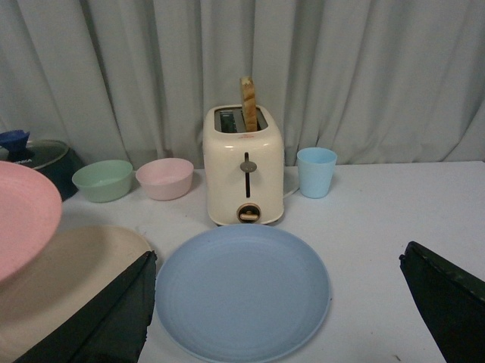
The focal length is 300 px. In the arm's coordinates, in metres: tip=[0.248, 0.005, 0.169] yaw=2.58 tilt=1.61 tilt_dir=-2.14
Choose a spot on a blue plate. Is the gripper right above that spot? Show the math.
Blue plate: pixel (243, 291)
Spot straight below the gripper: below the picture
Gap right in the picture ≈ -0.015 m
Gap up in the picture ≈ 0.214 m
Picture right, in the arm's axes = (cos(yaw), sin(yaw)) = (cos(2.58), sin(2.58)) = (-0.846, 0.533)
Picture up, in the arm's axes = (-sin(yaw), cos(yaw)) = (-0.533, -0.846)
Move = gap right × picture right + gap up × picture up = -0.015 × (-0.846, 0.533) + 0.214 × (-0.533, -0.846) = (-0.101, -0.189) m
New position = tip + move = (0.248, 0.005) + (-0.101, -0.189) = (0.147, -0.184) m
Length of the move = √((-0.101)² + (-0.189)²) = 0.214 m
Lined up (within 0.02 m)? 0.214 ≥ 0.02, so no
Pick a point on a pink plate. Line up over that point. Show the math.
Pink plate: pixel (31, 202)
Spot straight below the gripper: below the picture
Gap right in the picture ≈ -0.297 m
Gap up in the picture ≈ 0.268 m
Picture right, in the arm's axes = (cos(yaw), sin(yaw)) = (cos(2.58), sin(2.58)) = (-0.846, 0.533)
Picture up, in the arm's axes = (-sin(yaw), cos(yaw)) = (-0.533, -0.846)
Move = gap right × picture right + gap up × picture up = -0.297 × (-0.846, 0.533) + 0.268 × (-0.533, -0.846) = (0.108, -0.385) m
New position = tip + move = (0.248, 0.005) + (0.108, -0.385) = (0.356, -0.380) m
Length of the move = √(0.108² + (-0.385)²) = 0.400 m
Lined up to begin with (within 0.02 m)? 0.400 ≥ 0.02, so no
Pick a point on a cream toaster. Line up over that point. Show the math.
Cream toaster: pixel (243, 162)
Spot straight below the gripper: below the picture
Gap right in the picture ≈ -0.011 m
Gap up in the picture ≈ 0.344 m
Picture right, in the arm's axes = (cos(yaw), sin(yaw)) = (cos(2.58), sin(2.58)) = (-0.846, 0.533)
Picture up, in the arm's axes = (-sin(yaw), cos(yaw)) = (-0.533, -0.846)
Move = gap right × picture right + gap up × picture up = -0.011 × (-0.846, 0.533) + 0.344 × (-0.533, -0.846) = (-0.174, -0.297) m
New position = tip + move = (0.248, 0.005) + (-0.174, -0.297) = (0.074, -0.292) m
Length of the move = √((-0.174)² + (-0.297)²) = 0.344 m
Lined up to begin with (within 0.02 m)? 0.344 ≥ 0.02, so no
